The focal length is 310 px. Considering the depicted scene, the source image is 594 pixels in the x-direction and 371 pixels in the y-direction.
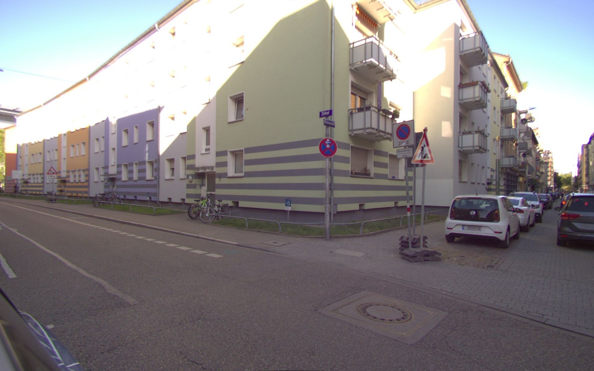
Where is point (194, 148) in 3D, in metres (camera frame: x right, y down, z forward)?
(-5.70, -2.02, 17.89)

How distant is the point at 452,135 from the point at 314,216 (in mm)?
10390

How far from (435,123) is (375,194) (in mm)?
6577

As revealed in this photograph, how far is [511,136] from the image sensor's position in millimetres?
29603

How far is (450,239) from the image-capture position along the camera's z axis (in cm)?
1027

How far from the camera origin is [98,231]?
477 inches

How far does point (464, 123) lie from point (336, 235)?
1487cm

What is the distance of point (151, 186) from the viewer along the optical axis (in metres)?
21.6

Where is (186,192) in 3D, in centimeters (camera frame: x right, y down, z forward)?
(-629, 48, 1837)

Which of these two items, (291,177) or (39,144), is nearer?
(291,177)

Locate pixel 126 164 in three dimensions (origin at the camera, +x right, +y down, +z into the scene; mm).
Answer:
(-13206, -1576, 24636)

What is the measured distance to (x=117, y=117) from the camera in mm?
26122

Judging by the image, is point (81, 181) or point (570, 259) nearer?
point (570, 259)

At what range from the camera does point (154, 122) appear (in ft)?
70.4

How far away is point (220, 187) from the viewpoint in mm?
16138

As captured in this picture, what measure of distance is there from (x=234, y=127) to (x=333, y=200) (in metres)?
6.62

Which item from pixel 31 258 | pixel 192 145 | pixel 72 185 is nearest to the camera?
pixel 31 258

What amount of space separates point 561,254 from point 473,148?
428 inches

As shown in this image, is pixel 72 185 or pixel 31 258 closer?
pixel 31 258

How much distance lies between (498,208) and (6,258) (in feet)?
40.3

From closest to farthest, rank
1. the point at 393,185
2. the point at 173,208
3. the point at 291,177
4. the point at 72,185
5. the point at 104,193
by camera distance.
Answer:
the point at 291,177
the point at 393,185
the point at 173,208
the point at 104,193
the point at 72,185

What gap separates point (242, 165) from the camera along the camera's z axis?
15660mm

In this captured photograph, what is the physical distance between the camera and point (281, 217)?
44.1ft
